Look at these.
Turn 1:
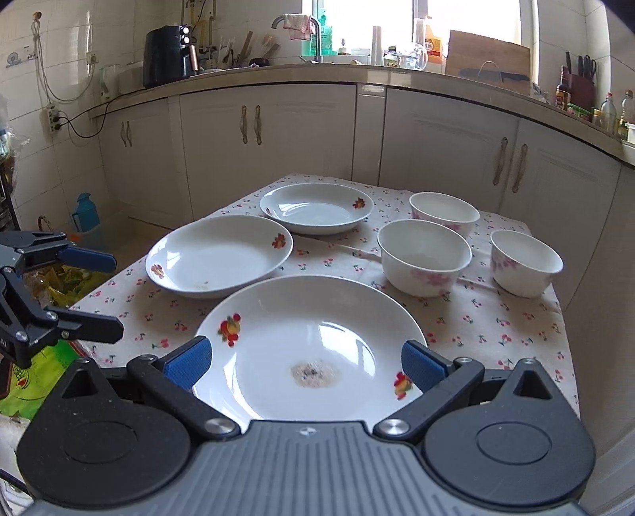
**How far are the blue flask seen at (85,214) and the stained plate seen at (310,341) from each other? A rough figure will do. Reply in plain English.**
Roughly 163 centimeters.

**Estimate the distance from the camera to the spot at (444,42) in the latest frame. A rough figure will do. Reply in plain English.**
I'd say 84 centimeters.

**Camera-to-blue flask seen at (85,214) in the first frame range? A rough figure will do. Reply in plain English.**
Its depth is about 126 centimeters.

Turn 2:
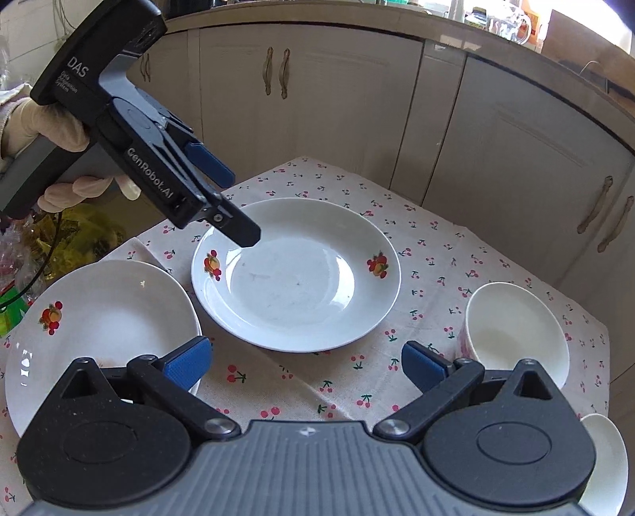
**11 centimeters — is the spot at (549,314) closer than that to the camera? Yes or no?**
no

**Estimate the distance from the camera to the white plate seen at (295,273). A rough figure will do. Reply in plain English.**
Around 28 centimeters.

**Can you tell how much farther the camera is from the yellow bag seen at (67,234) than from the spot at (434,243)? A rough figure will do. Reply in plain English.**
It's 53 centimeters farther away.

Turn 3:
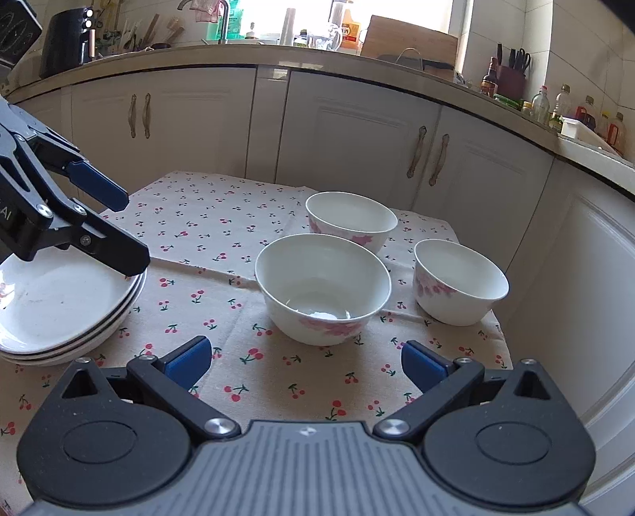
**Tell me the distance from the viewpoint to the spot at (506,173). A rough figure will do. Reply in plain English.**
About 63 centimeters from the camera.

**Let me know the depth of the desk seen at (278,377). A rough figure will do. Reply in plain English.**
20 centimeters, roughly.

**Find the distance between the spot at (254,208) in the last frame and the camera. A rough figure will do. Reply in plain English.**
That's 43 centimeters.

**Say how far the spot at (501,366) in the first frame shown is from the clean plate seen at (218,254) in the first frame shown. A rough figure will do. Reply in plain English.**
It comes to 35 centimeters.

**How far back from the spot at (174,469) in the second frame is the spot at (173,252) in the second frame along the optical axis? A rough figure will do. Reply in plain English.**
The gap is 24 centimeters.

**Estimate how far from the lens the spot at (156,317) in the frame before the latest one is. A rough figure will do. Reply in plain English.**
Approximately 22 centimeters.

